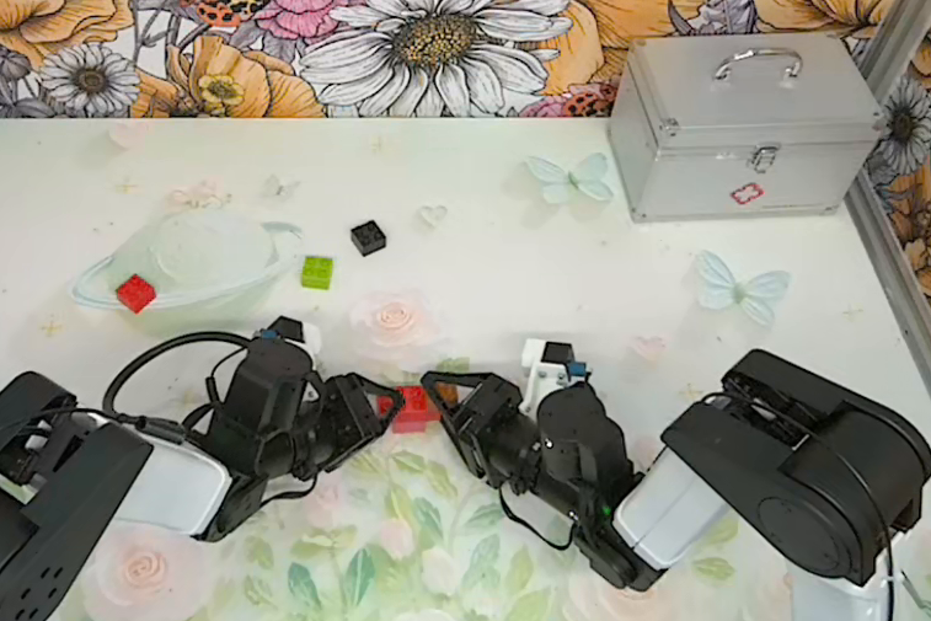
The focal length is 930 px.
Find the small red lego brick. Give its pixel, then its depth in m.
(135, 292), 1.066 m
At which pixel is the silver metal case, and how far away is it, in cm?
(742, 126), 105.3 cm
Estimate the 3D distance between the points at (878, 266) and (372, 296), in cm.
62.0
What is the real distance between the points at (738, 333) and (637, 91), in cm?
30.1
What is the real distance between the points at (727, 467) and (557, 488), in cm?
27.4
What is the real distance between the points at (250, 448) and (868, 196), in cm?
91.6
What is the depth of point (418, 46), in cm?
118.1
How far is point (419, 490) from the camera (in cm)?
92.4
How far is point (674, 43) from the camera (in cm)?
117.1
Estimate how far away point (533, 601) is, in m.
0.856
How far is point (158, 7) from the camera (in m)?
1.132
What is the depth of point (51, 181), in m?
1.202
